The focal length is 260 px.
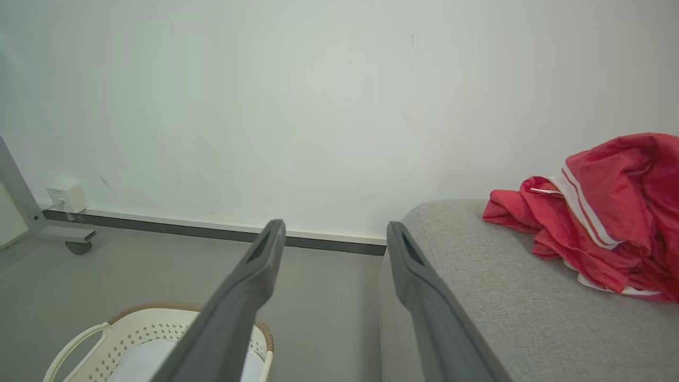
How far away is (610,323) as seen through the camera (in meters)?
0.218

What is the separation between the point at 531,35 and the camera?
0.504 metres

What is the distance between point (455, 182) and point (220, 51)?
2.161 ft

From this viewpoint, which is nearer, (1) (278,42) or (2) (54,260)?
(1) (278,42)

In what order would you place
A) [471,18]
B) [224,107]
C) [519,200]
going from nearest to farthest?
[519,200]
[471,18]
[224,107]

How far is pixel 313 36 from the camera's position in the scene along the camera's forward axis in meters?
0.550

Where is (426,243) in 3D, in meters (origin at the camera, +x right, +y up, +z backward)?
(0.130, -0.047, -0.378)

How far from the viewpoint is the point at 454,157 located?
652 millimetres

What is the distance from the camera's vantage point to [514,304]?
0.254 meters

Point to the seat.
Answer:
(494, 296)

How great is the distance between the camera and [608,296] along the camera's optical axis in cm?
24.1

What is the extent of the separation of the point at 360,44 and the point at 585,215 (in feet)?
1.673

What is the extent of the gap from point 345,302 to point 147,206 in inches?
27.70

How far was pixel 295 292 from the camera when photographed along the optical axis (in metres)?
0.695

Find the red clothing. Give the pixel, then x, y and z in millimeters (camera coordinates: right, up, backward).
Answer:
(599, 218), at (259, -7, -243)

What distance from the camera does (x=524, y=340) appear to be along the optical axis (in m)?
0.222

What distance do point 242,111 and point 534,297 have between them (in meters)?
0.679

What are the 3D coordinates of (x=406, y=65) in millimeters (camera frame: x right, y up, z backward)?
(148, 320, -559)

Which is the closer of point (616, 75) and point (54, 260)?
point (616, 75)
